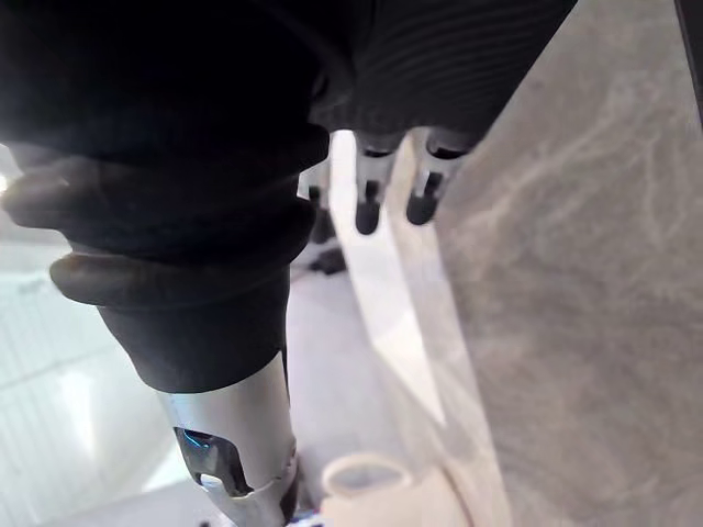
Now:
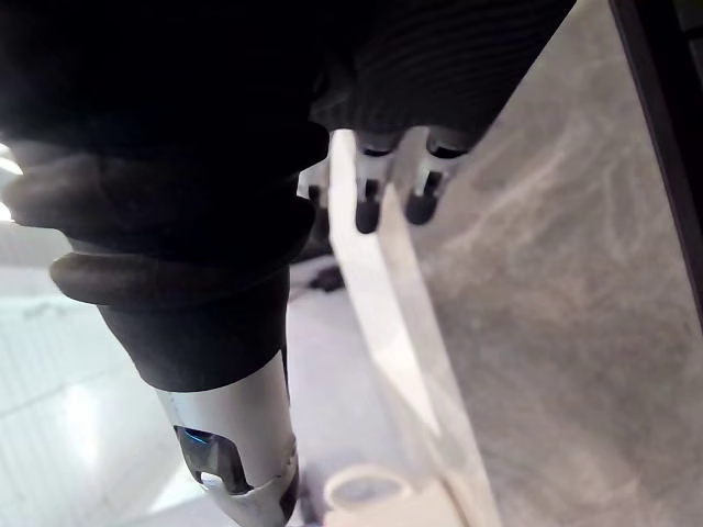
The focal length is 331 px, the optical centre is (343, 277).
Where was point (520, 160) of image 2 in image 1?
[555, 127]
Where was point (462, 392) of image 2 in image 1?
[478, 382]
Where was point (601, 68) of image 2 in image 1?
[647, 28]
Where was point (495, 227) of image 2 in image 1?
[524, 202]
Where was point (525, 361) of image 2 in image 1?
[548, 351]
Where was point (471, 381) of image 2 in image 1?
[489, 370]
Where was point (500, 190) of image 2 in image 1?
[531, 160]
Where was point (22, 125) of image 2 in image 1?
on the gripper
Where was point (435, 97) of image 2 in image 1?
on the gripper
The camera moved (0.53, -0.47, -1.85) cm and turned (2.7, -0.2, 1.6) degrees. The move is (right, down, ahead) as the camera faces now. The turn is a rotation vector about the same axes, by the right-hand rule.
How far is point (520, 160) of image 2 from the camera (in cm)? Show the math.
Match in image 1: (555, 127)
Lens distortion: small
Without the rotation = (555, 127) rotated by (-2.7, 0.2, -1.6) degrees = (548, 139)
Parallax in x = 548 - 520 = 28 px
Pixels from centre = 548 - 343 = 205 px
Depth = (focal length × move right - pixels from centre × move ahead) / parallax = (331 × 0.53 - 205 × (-1.85)) / 28 = (175.43 - (-379.25)) / 28 = 554.68 / 28 = 19.8 cm
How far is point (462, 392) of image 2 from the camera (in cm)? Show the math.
Match in image 1: (478, 382)
Lens distortion: small
Without the rotation = (478, 382) rotated by (-2.7, 0.2, -1.6) degrees = (485, 396)
Parallax in x = 485 - 462 = 23 px
Pixels from centre = 485 - 343 = 142 px
Depth = (focal length × move right - pixels from centre × move ahead) / parallax = (331 × 0.53 - 142 × (-1.85)) / 23 = (175.43 - (-262.7)) / 23 = 438.13 / 23 = 19.0 cm
